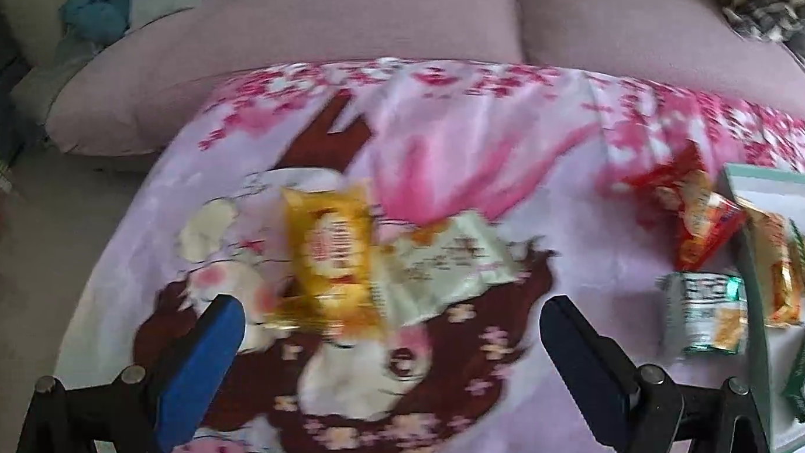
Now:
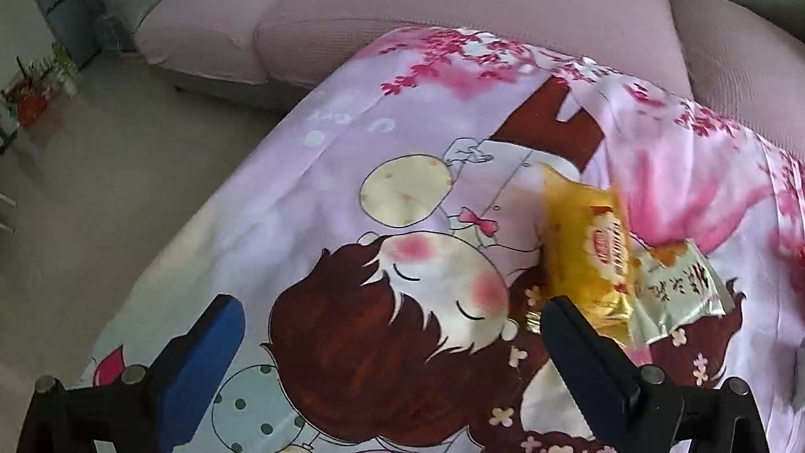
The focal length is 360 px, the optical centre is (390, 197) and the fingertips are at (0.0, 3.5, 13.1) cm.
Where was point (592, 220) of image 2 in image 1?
[312, 225]
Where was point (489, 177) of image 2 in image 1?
[262, 204]
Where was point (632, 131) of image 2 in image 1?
[409, 119]
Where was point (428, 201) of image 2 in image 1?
[215, 237]
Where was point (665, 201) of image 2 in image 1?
[441, 179]
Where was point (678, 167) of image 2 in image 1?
[462, 139]
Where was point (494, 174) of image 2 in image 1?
[265, 201]
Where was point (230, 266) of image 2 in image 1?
[109, 317]
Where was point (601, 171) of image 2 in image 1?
[367, 170]
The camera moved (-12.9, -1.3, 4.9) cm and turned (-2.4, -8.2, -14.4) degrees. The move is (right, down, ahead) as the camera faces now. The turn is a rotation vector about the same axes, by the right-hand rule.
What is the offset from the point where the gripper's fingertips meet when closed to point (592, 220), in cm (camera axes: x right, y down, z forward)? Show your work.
Same point in image 1: (312, 225)
Lens distortion: too large to triangulate
Depth ≈ 17.5 cm
Right of the camera ≈ 11.1 cm
Down from the camera ≈ 1.3 cm
Offset = (right, down, depth) - fingertips = (11.1, 1.3, 17.5) - (0.0, 3.5, 13.1) = (11.1, -2.2, 4.4) cm
If I closed now, would that point be between the fingertips? no
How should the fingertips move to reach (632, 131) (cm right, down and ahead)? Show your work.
Same point in image 1: (409, 119)
Lens distortion: too large to triangulate
Depth ≈ 25.7 cm
Right of the camera ≈ 21.0 cm
Down from the camera ≈ -5.7 cm
Offset = (right, down, depth) - fingertips = (21.0, -5.7, 25.7) - (0.0, 3.5, 13.1) = (21.0, -9.2, 12.6) cm
If I closed now, would that point be between the fingertips? no
